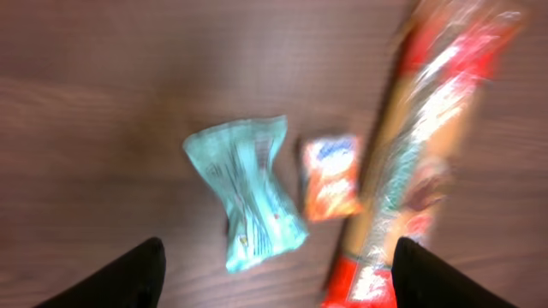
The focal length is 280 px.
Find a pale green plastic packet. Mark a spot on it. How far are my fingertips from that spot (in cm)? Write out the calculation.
Where the fingertips would meet: pixel (272, 253), depth ≈ 9.5 cm
Pale green plastic packet: pixel (233, 149), depth ≈ 23.4 cm
Ahead = object depth - fingertip depth = 23.4 - 9.5 = 13.9 cm
Right of the fingertips ≈ -3.4 cm
Down from the fingertips ≈ -3.8 cm
Distance = sqrt(ahead^2 + right^2 + down^2) = sqrt(13.9^2 + (-3.4)^2 + (-3.8)^2) = 14.8 cm
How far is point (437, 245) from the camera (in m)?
0.318
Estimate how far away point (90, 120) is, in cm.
22.3
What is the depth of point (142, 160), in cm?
23.7
